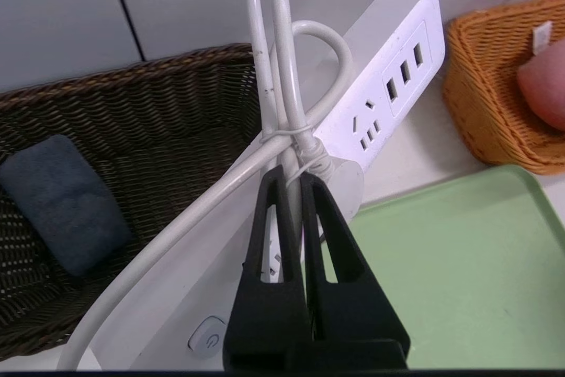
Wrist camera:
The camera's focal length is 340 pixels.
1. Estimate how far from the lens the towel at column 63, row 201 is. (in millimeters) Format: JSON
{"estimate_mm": 289}
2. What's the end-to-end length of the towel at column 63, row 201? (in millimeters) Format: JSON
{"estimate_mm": 114}
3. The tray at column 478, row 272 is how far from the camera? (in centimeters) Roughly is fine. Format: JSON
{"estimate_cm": 38}
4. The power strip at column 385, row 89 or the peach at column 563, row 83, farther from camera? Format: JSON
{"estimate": "peach"}
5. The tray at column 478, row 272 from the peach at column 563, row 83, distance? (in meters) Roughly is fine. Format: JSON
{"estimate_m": 0.25}
